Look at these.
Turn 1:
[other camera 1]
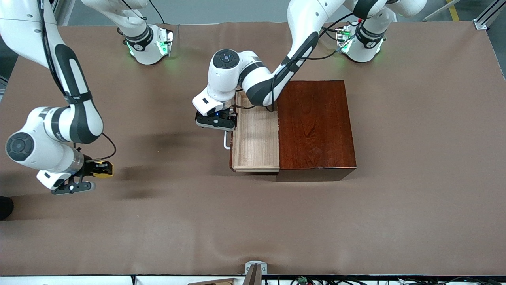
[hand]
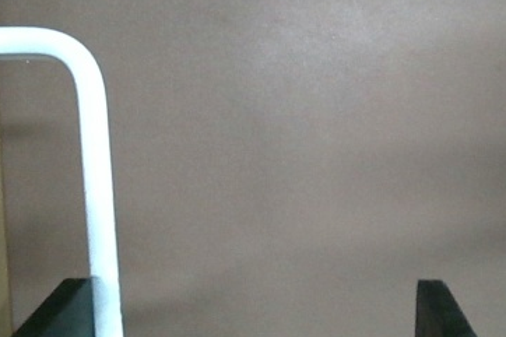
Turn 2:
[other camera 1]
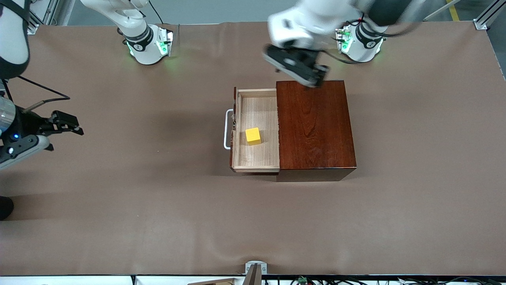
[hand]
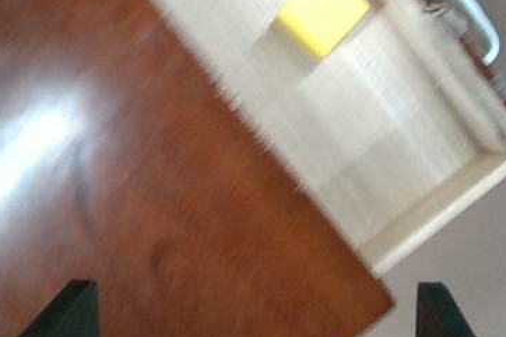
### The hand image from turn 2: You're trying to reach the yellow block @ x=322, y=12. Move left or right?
right

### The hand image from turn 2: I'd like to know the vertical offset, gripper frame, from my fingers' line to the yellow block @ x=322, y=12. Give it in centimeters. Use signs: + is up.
11.9

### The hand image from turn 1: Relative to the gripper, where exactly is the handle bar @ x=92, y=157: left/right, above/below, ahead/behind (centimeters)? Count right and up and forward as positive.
-4.1, 5.1, -1.9

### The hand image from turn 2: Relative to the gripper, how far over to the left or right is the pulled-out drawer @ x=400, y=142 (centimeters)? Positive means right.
13.0

